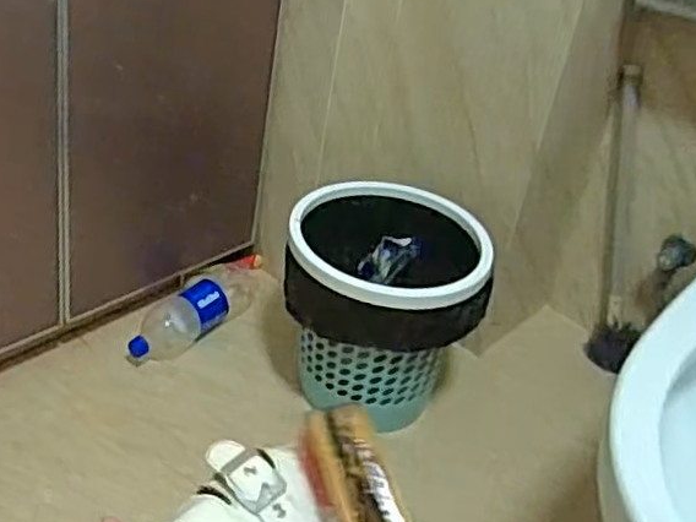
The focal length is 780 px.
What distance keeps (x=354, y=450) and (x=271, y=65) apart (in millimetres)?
850

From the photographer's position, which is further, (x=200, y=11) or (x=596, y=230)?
(x=596, y=230)

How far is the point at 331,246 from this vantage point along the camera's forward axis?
3.841 ft

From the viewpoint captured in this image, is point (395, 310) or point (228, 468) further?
point (395, 310)

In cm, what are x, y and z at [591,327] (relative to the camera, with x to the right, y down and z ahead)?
(37.4, 9.6, 134.3)

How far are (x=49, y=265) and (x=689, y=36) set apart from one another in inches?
36.49

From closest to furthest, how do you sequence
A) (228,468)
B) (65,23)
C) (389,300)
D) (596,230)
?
1. (228,468)
2. (65,23)
3. (389,300)
4. (596,230)

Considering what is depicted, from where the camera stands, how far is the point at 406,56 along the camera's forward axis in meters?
1.17

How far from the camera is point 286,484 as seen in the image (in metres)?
0.46

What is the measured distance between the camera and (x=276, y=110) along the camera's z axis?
1.23 meters

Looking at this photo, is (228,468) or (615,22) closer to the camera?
(228,468)

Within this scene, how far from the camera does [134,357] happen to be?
1.17 meters

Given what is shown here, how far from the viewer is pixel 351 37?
1.12 meters

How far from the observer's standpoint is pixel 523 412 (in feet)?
4.53

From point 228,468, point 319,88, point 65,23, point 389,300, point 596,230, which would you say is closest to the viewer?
point 228,468

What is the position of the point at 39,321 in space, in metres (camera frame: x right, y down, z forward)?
(-0.429, 0.085, 1.066)

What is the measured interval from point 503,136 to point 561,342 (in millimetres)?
403

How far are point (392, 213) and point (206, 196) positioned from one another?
0.32m

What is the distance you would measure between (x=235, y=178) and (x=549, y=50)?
20.65 inches

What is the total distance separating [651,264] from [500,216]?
263 millimetres

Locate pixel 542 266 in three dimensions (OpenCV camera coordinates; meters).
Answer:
(0.304, 0.001, 1.339)

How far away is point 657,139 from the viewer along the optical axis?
3.953 ft

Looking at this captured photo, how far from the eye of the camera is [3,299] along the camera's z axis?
101.3 centimetres
